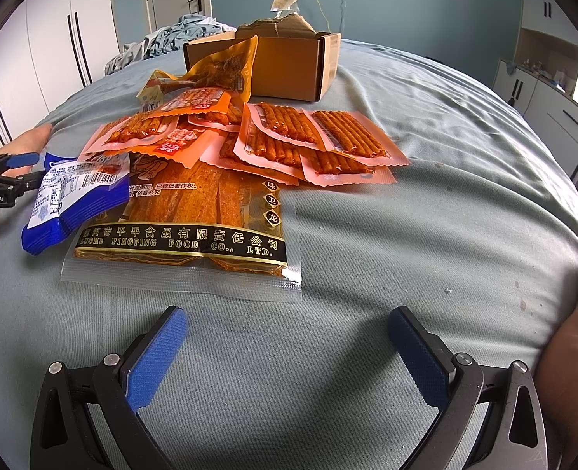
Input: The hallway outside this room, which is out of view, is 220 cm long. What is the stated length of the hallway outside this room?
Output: 220 cm
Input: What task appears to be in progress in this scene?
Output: Handling or sorting packaged snacks
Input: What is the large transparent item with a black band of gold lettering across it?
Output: It is a clear plastic packet of brownish-orange food.
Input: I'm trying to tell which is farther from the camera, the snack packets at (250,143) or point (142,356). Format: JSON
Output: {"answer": "snack packets at (250,143)"}
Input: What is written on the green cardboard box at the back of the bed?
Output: The cardboard box at the back is brown, not green.
